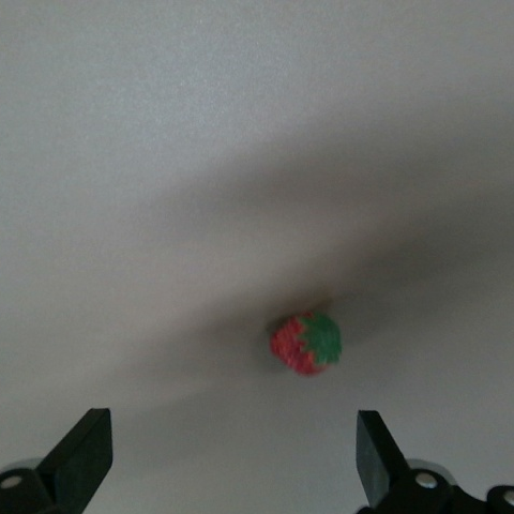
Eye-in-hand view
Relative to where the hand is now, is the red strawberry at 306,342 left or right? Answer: From the hand's current position, the red strawberry at 306,342 is to the right.
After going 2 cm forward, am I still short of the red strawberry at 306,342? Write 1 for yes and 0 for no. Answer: 1
